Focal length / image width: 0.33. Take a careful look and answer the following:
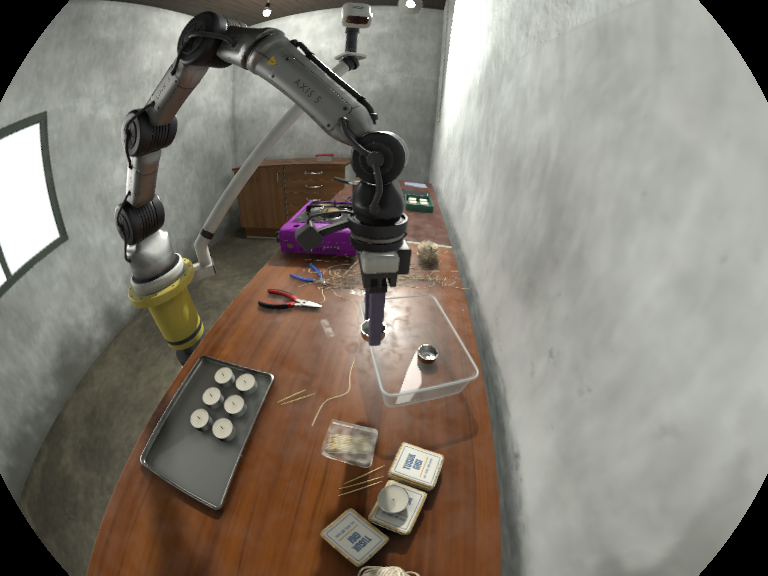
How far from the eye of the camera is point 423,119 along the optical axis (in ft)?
7.071

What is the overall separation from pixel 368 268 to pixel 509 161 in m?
0.419

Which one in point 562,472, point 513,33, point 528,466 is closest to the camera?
point 562,472

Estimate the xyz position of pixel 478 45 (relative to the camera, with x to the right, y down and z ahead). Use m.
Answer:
(0.343, -0.879, 0.589)

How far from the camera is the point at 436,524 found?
0.761 feet

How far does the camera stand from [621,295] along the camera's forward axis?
0.168 metres

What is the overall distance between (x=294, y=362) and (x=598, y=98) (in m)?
0.622

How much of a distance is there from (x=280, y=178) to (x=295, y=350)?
87.32 inches

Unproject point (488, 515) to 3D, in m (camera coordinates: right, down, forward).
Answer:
(0.145, 0.315, 0.236)

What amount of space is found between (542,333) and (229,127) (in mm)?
3393

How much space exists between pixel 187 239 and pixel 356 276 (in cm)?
235.6

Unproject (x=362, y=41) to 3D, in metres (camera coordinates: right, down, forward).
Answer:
(-0.213, -2.441, 1.706)

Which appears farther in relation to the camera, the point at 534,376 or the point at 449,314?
the point at 449,314

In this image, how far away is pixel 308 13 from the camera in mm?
1486

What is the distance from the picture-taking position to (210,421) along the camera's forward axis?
1.023ft

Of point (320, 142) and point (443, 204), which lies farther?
point (320, 142)

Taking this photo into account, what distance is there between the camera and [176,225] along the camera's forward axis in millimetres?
1833

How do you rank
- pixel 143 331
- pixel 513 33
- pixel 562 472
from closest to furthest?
1. pixel 562 472
2. pixel 513 33
3. pixel 143 331

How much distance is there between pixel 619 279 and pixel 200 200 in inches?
119.11

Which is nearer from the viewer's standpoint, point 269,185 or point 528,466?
point 528,466

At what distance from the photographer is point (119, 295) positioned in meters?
1.247

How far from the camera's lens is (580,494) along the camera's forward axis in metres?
0.144

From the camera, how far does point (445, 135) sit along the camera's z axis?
1432 millimetres
